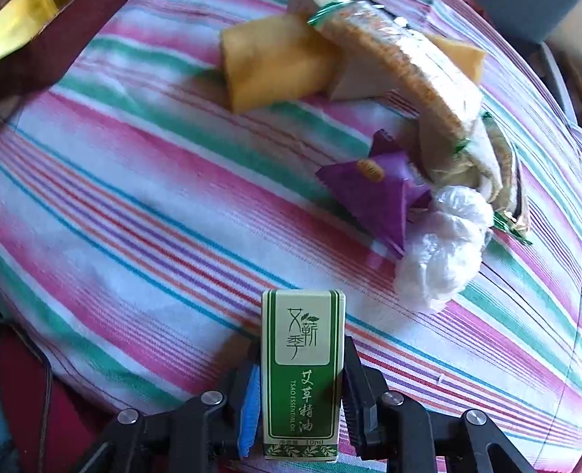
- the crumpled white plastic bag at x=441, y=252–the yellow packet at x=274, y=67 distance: 135 millimetres.
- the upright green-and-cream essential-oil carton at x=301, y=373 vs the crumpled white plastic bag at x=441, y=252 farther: The crumpled white plastic bag.
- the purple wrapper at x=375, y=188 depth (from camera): 129 millimetres.
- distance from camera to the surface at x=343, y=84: 162 millimetres.
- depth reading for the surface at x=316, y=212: 153 millimetres.
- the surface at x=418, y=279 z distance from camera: 124 millimetres.
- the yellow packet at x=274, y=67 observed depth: 142 millimetres.
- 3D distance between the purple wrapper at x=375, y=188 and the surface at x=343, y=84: 84 millimetres.
